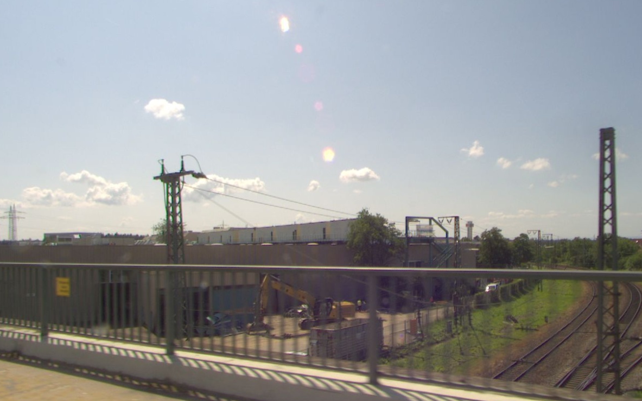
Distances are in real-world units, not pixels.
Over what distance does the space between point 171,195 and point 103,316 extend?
1899cm

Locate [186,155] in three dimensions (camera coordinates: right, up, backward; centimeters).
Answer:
(-589, 186, -2452)

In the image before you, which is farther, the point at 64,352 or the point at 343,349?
the point at 343,349

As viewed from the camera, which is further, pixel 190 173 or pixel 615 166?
pixel 190 173

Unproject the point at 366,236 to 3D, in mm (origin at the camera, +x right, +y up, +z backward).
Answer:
(6781, -5126, -77453)

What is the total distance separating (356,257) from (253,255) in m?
14.9

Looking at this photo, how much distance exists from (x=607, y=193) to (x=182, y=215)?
57.8ft

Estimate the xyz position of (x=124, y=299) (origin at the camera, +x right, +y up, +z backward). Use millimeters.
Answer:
(-2153, -1060, -5998)

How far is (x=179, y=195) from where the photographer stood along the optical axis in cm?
2450

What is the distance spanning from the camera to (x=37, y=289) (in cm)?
716

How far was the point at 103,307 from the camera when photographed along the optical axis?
20.7 feet

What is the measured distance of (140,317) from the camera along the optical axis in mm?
5752

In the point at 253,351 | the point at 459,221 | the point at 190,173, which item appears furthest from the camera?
the point at 459,221

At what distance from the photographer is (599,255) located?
14.9 meters

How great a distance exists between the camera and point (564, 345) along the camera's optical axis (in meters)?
48.1

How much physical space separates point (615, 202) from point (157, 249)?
207 ft

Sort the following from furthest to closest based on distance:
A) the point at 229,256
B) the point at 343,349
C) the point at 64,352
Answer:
the point at 229,256 > the point at 343,349 > the point at 64,352

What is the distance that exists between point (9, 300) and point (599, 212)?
47.6 ft

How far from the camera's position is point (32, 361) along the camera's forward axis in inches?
260

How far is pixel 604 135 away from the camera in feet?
49.9

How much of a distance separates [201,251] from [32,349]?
67.4m

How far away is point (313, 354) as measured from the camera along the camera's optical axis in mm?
41764
